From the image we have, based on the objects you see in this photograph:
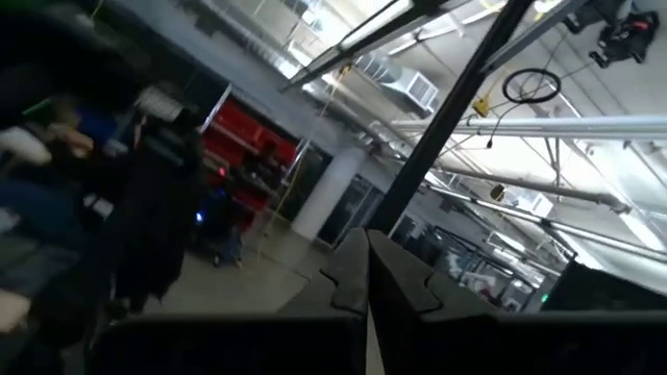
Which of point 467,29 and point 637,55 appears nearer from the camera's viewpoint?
point 637,55

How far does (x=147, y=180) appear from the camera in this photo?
49.0 centimetres

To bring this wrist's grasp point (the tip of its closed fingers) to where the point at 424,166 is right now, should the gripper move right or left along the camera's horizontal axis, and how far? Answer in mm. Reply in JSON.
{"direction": "right", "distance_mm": 154}

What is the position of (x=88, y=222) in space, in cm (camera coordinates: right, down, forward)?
(-114.1, 14.6, 153.9)

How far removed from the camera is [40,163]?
4.855 feet

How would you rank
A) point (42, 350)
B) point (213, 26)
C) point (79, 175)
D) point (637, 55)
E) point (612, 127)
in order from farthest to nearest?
1. point (213, 26)
2. point (612, 127)
3. point (637, 55)
4. point (79, 175)
5. point (42, 350)

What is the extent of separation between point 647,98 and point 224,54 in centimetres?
449.9

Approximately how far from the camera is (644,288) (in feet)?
5.291

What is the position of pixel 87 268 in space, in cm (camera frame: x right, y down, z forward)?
(-36.5, 11.4, 49.0)

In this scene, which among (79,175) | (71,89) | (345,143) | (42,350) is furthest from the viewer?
(345,143)

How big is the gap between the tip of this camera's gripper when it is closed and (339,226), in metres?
5.613

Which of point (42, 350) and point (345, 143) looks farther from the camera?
point (345, 143)

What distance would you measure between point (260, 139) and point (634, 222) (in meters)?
4.085

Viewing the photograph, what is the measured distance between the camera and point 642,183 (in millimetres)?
3204

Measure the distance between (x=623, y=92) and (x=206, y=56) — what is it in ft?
14.716

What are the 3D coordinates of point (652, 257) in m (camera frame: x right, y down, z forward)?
(2.915, 0.617, 3.068)

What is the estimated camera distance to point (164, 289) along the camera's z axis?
179.2cm

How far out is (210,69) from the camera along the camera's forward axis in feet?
14.708

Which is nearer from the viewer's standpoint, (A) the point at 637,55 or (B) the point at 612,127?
(A) the point at 637,55

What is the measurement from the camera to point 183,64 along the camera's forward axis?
4375 millimetres

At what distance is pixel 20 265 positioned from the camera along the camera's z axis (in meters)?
1.430

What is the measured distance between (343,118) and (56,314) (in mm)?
5120

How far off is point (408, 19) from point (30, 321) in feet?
6.906

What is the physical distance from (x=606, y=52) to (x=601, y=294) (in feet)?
4.992

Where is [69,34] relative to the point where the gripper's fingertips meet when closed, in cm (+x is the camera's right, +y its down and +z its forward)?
(-20.5, -13.3, 13.5)

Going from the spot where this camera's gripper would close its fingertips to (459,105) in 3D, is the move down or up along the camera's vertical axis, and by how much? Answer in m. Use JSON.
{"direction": "up", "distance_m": 0.177}

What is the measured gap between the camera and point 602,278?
1.778 meters
